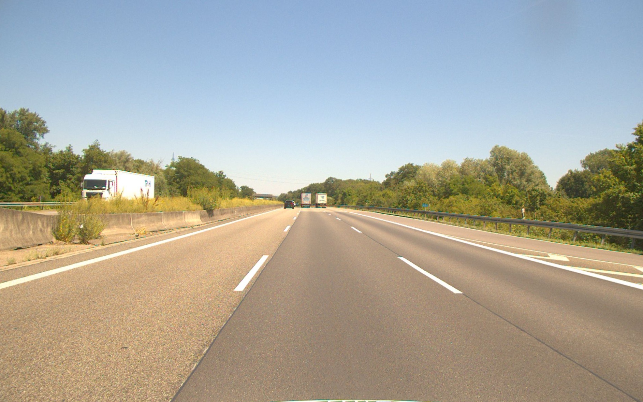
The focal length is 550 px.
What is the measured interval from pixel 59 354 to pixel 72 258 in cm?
922

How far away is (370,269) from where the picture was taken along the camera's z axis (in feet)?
40.0

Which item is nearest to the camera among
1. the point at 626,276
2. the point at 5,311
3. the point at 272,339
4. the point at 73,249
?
the point at 272,339

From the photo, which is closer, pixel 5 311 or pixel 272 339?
pixel 272 339

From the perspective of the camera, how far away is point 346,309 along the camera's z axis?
7.77 m

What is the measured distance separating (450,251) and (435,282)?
285 inches

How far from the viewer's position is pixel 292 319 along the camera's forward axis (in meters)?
7.10

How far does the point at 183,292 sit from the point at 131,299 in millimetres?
904

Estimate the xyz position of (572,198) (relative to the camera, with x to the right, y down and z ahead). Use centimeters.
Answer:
(1661, -18, 3617)

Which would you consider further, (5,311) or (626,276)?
(626,276)

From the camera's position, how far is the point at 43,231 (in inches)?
660

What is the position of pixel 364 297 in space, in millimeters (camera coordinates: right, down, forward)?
(686, 1469, 8790)

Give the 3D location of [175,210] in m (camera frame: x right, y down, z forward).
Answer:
(-7.54, 0.45, 28.64)

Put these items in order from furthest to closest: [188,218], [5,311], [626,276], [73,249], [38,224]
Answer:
[188,218] → [38,224] → [73,249] → [626,276] → [5,311]

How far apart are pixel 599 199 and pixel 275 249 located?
21.5 metres

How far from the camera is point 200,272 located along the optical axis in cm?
1155

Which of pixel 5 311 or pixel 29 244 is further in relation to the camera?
pixel 29 244

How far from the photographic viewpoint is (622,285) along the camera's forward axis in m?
10.4

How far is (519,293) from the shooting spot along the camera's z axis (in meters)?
9.34

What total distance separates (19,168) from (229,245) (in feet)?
202

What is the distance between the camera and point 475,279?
11.0 metres

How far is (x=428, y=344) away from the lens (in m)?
5.96

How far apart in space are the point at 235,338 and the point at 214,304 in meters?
2.00
